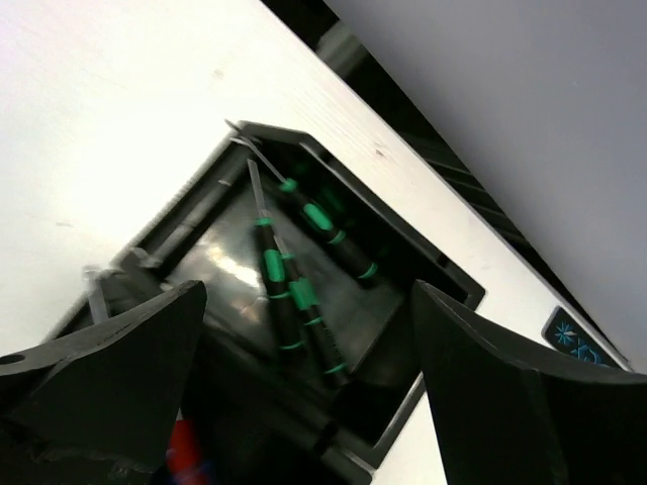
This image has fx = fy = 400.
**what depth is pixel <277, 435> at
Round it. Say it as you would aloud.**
Twenty-one centimetres

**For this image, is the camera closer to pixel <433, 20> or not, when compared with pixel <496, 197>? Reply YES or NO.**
YES

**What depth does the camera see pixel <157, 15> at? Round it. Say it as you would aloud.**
Twenty-eight centimetres

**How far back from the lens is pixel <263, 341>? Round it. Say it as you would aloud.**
Twenty-seven centimetres

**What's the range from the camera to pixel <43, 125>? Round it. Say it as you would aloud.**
Twenty-five centimetres

